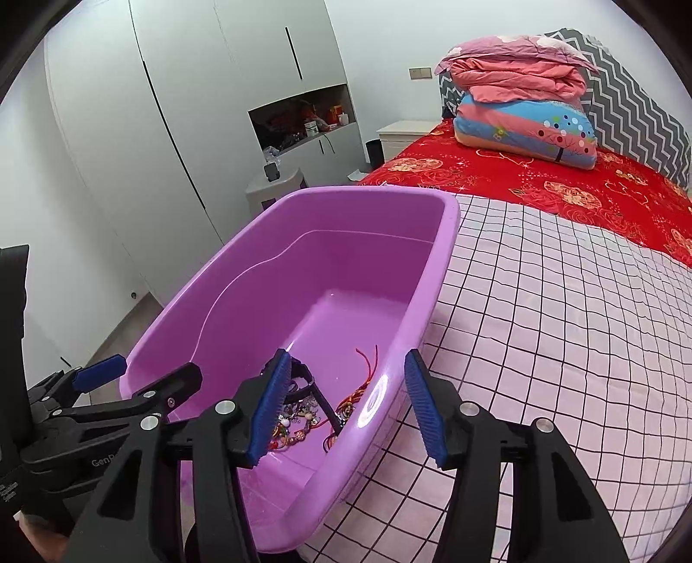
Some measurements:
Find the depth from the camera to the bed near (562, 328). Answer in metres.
Looks like 0.31 metres.
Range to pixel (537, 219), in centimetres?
Approximately 49 centimetres.
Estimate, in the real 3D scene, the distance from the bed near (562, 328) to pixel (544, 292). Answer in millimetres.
Close to 77 millimetres.
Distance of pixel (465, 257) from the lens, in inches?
I'd say 18 inches.
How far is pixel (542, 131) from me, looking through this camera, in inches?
Its depth is about 25 inches.
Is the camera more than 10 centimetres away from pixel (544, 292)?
Yes.
